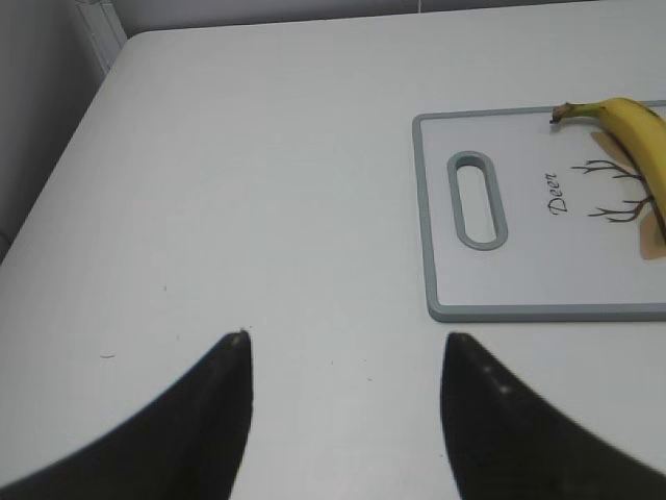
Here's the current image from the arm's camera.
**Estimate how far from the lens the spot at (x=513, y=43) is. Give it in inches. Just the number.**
22.8

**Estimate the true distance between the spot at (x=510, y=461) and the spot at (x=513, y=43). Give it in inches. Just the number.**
23.2

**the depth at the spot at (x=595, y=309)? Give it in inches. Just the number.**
14.1

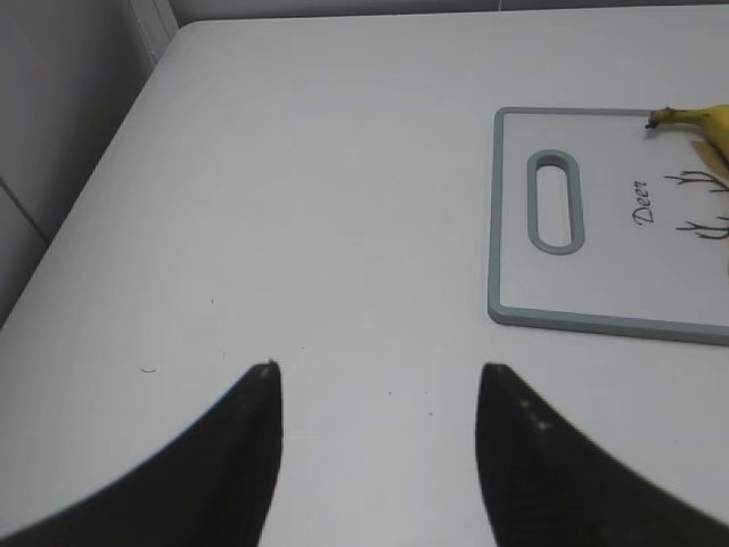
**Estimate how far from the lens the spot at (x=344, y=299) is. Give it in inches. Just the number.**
15.9

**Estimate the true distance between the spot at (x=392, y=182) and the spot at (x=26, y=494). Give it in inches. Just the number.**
13.2

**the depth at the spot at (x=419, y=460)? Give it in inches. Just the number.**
12.9

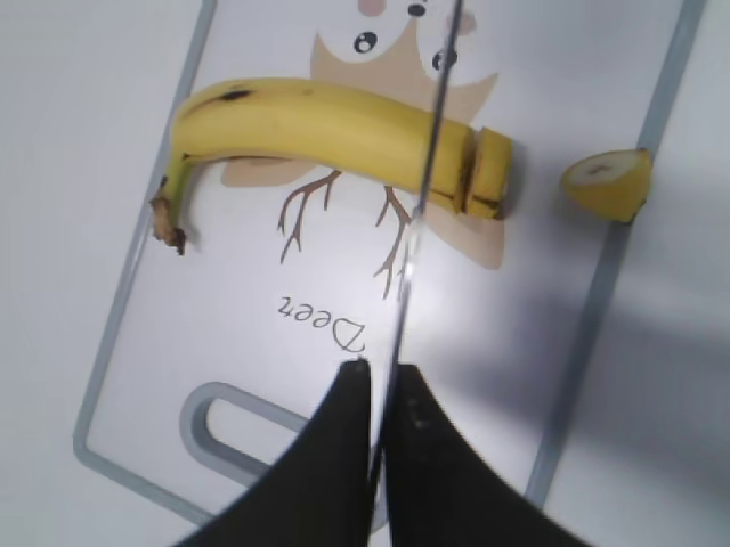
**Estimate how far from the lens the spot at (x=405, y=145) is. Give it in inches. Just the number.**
8.5

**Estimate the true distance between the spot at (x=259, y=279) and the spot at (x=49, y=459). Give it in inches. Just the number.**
6.2

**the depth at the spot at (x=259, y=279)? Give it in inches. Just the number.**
10.6

